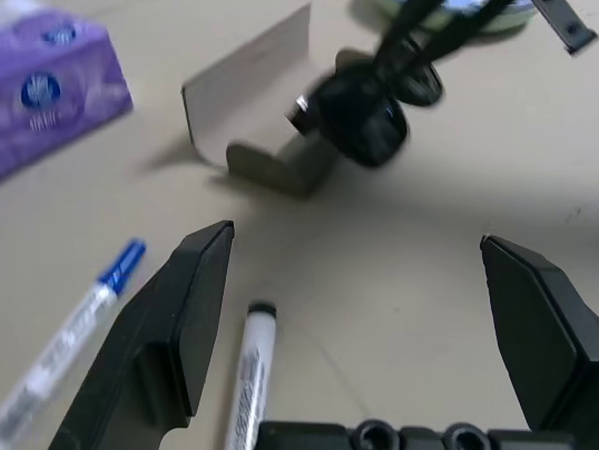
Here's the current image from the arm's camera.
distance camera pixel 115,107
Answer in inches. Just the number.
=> 12.9
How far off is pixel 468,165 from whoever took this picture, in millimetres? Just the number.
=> 296
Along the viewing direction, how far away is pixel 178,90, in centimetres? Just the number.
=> 36.4
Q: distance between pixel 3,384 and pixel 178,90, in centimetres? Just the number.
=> 24.9
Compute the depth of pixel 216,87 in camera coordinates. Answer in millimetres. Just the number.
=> 291
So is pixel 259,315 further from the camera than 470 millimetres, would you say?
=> No
